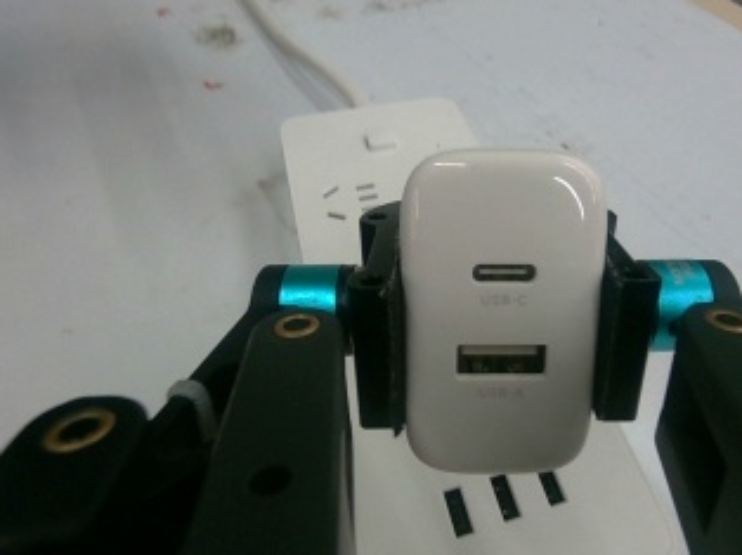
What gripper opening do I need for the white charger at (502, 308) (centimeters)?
~3.4 cm.
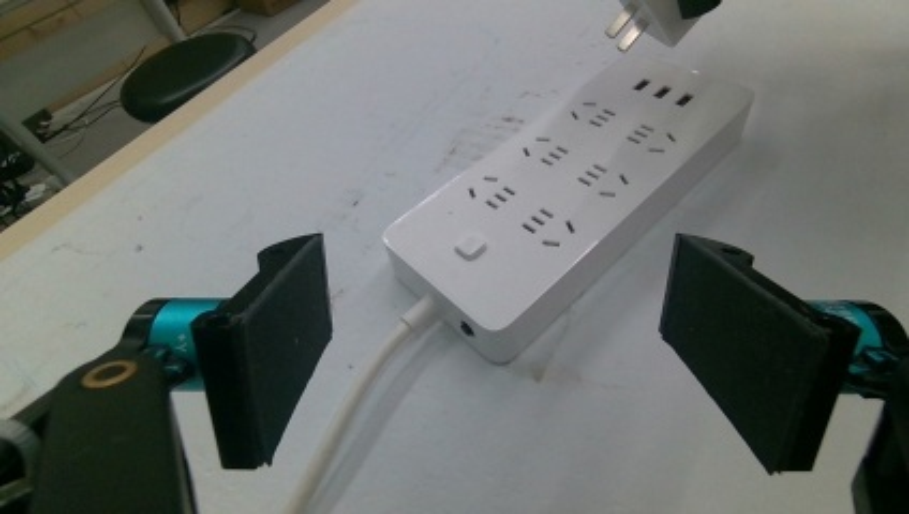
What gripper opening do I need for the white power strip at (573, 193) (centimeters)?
~9.1 cm.
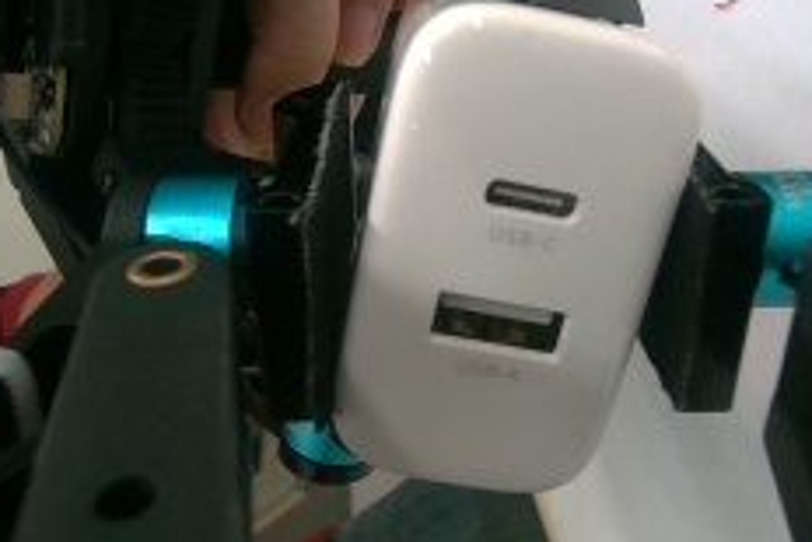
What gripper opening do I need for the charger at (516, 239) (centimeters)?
~3.5 cm.
